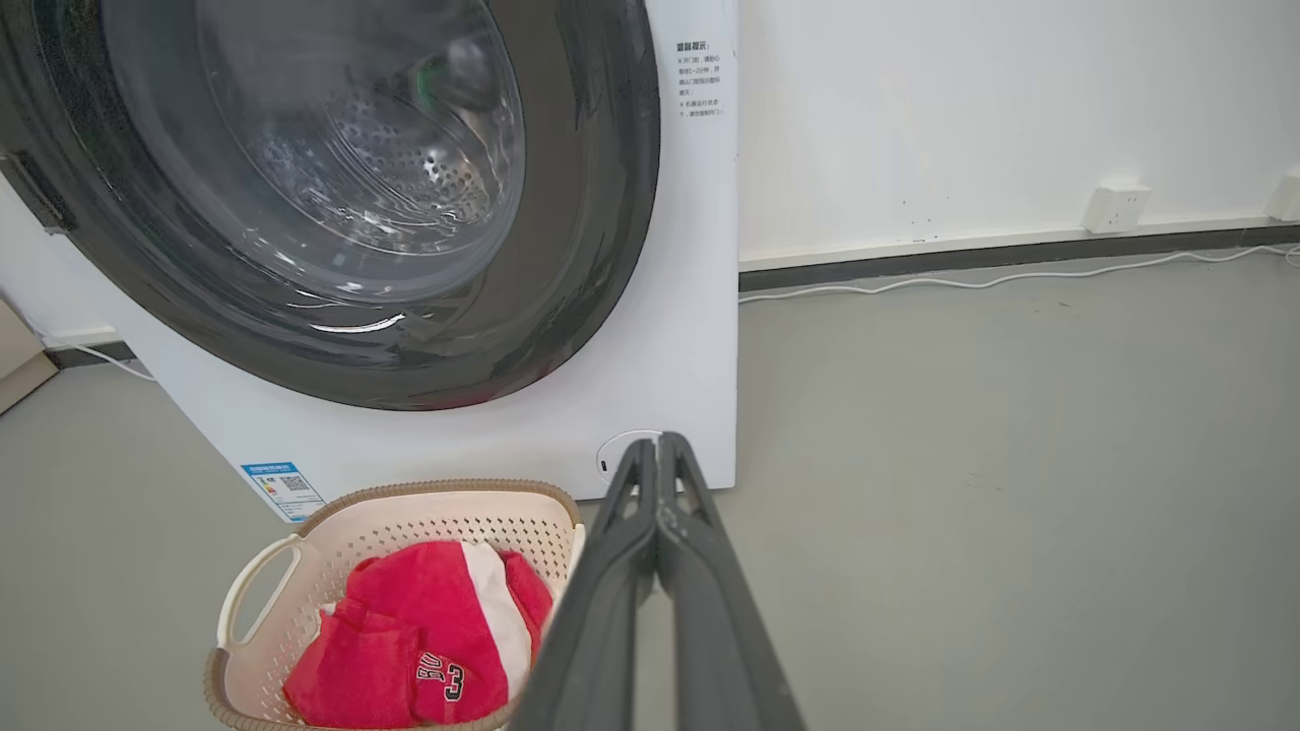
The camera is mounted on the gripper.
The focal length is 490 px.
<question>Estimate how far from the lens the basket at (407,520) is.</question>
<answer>50 cm.</answer>
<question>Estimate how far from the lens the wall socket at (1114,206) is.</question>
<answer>78 cm.</answer>
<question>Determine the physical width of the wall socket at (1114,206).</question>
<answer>9 cm.</answer>
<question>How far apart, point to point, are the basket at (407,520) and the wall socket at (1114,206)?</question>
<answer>113 cm.</answer>
